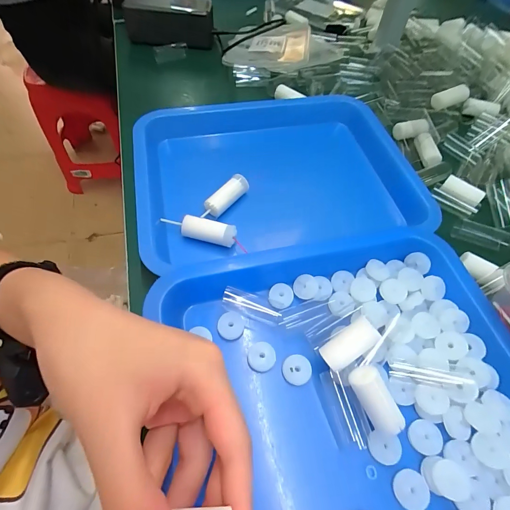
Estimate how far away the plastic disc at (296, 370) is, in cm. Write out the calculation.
Endpoints: (296, 354), (296, 386)
Actual size ≈ 2.4 cm
Apparent size = 386 - 354 = 32 px
Focal length ≈ 300 px
Distance from the camera = focal length * actual size / apparent size = 300 * 2.4 / 32 = 22.5 cm
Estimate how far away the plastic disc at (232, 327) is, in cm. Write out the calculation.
Endpoints: (230, 311), (230, 341)
Actual size ≈ 2.4 cm
Apparent size = 341 - 311 = 30 px
Distance from the camera = focal length * actual size / apparent size = 300 * 2.4 / 30 = 24.0 cm
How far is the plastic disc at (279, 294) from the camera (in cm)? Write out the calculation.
Endpoints: (281, 282), (281, 309)
Actual size ≈ 2.2 cm
Apparent size = 309 - 282 = 27 px
Distance from the camera = focal length * actual size / apparent size = 300 * 2.2 / 27 = 24.4 cm
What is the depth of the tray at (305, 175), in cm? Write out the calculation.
Endpoints: (138, 254), (440, 207)
Actual size ≈ 33.3 cm
Apparent size = sqrt((440 - 138)^2 + (254 - 207)^2) = 306 px
Distance from the camera = focal length * actual size / apparent size = 300 * 33.3 / 306 = 32.6 cm
